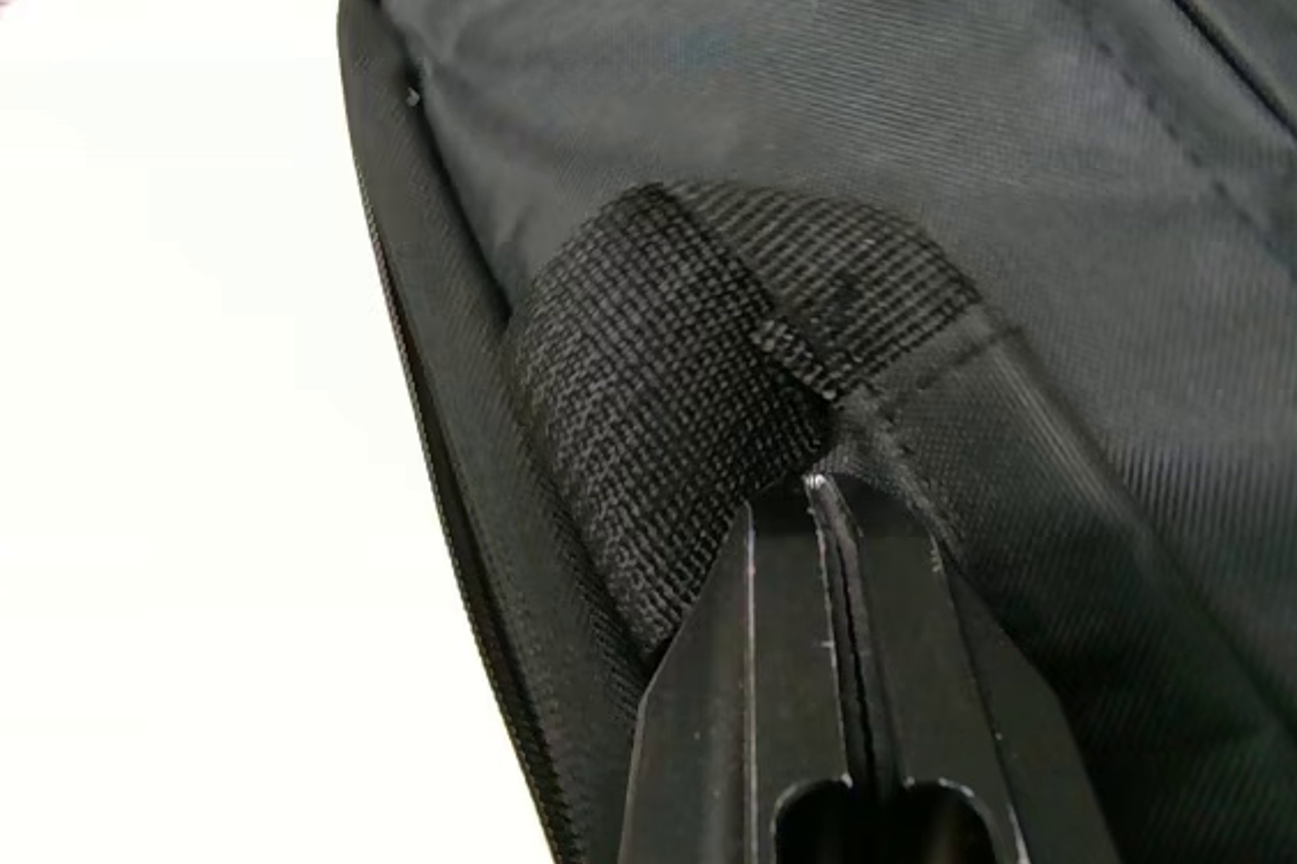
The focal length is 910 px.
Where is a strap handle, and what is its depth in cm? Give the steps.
Position in the image: (689, 379)
Edge pixels: (565, 500), (834, 203)
Span in the image = √((834 − 565)² + (500 − 203)²) = 401 px
Real span ≈ 4.6 cm
Distance = focal length × real span ÷ span in the image = 910 × 4.6 ÷ 401 = 10.4 cm
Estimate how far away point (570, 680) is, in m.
0.10
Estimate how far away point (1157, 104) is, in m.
0.10
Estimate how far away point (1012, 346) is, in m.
0.09
